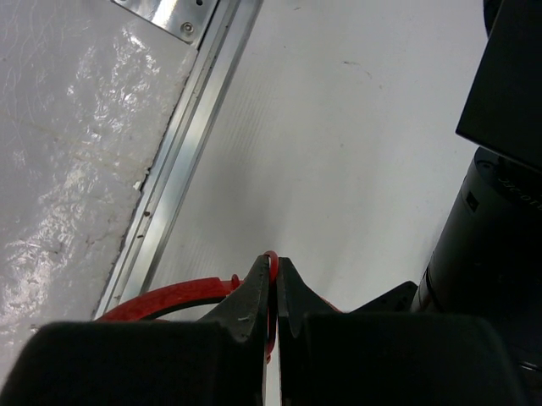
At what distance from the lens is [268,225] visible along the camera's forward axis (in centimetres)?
36.5

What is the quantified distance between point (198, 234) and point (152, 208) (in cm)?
5.2

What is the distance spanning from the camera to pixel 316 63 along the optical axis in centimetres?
37.0

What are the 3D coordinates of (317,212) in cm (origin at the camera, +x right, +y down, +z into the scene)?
(4.8, 0.9, 38.7)

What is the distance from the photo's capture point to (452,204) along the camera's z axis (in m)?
0.467

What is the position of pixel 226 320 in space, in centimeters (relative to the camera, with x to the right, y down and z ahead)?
(-1.1, 2.6, 7.5)

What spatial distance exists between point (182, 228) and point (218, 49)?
182 mm

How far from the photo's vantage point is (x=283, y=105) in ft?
1.180

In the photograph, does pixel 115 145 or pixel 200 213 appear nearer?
pixel 115 145

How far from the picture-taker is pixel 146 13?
0.292 m

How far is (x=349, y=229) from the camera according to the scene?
1.331 ft

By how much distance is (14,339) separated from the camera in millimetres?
280

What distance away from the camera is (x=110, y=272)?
30.6 centimetres

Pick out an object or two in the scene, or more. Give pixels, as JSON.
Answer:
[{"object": "cable", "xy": [270, 254]}]

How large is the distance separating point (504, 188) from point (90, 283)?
0.320m

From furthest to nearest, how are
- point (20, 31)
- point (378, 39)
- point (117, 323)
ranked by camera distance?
point (378, 39) → point (20, 31) → point (117, 323)

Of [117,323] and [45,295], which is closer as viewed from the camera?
[117,323]

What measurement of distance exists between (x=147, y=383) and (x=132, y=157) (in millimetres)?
303
